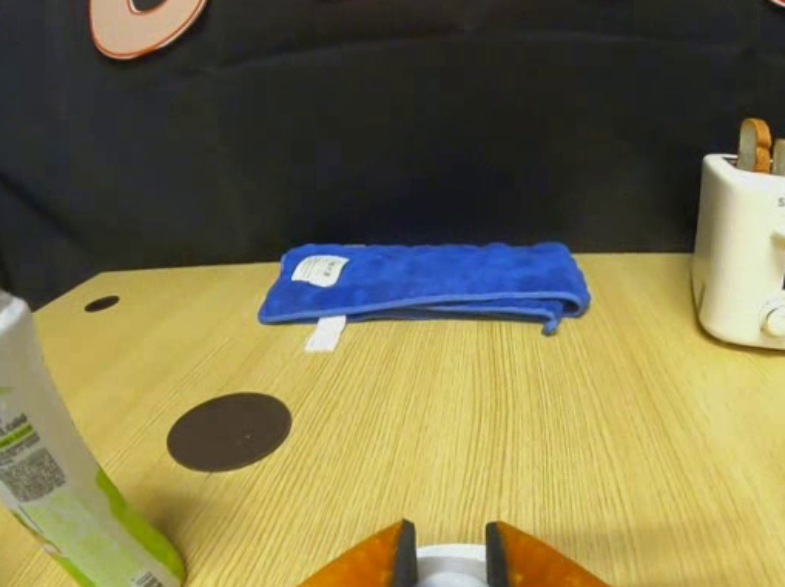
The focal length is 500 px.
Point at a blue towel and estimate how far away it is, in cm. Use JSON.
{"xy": [367, 282], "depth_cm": 54.4}
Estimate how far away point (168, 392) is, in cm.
38.7
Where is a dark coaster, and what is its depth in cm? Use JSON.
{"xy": [224, 436], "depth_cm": 32.5}
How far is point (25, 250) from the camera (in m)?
0.668
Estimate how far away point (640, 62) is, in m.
0.473
